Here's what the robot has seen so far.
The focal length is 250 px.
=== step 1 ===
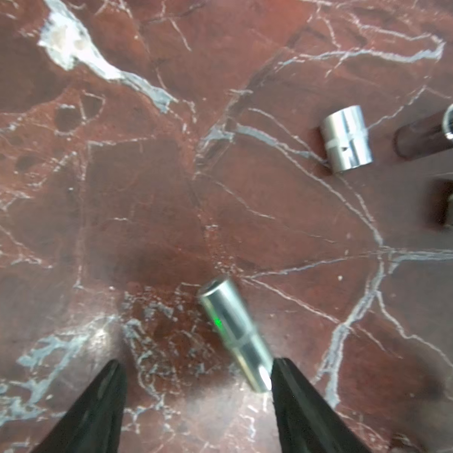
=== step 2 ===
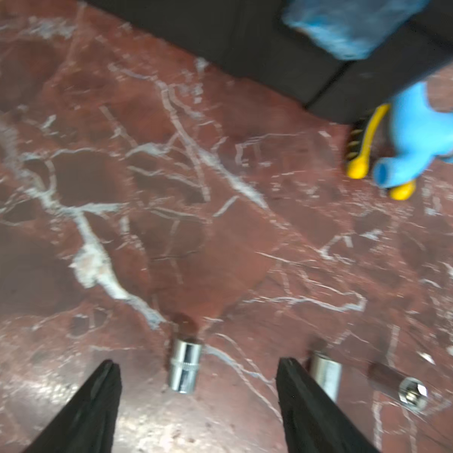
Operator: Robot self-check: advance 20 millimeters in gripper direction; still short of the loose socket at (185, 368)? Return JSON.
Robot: {"result": true}
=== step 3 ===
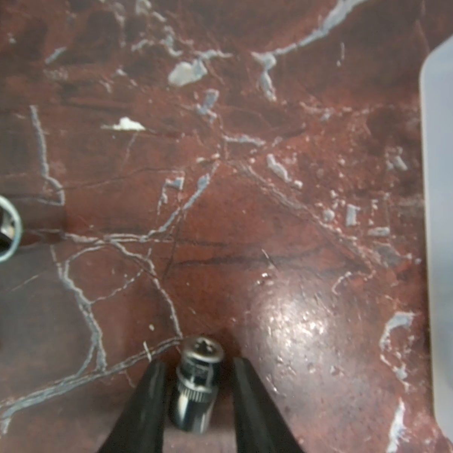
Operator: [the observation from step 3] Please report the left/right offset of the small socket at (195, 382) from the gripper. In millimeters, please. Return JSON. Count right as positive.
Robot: {"right_mm": -1}
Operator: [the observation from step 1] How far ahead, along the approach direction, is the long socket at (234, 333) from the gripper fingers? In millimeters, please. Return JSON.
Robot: {"result_mm": 10}
